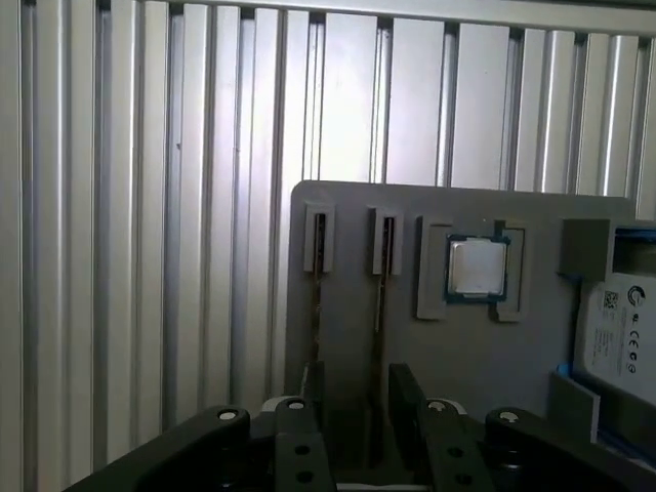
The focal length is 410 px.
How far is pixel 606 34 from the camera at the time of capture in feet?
0.78

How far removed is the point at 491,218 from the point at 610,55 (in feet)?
0.41

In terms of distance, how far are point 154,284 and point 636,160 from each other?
0.30 meters

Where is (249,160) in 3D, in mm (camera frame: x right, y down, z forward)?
(-45, -52, 231)

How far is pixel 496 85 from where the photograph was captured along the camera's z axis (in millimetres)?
236

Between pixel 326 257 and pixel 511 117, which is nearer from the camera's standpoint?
pixel 326 257

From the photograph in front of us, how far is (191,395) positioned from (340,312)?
10.2cm

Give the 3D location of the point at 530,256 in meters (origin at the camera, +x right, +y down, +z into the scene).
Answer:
(0.114, 0.003, 0.227)

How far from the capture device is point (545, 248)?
0.772 ft

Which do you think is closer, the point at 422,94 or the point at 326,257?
the point at 326,257

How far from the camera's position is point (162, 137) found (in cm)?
22.8

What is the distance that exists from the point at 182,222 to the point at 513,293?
0.19m

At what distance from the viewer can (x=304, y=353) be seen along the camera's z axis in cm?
23.1

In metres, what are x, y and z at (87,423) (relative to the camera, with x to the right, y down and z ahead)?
(-0.143, 0.102, 0.237)

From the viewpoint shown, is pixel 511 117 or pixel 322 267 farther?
pixel 511 117

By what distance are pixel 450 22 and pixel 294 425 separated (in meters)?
0.23

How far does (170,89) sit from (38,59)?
7.3cm

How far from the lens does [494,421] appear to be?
109mm

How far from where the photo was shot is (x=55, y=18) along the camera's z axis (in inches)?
8.68

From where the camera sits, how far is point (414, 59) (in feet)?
0.76

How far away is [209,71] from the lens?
227mm
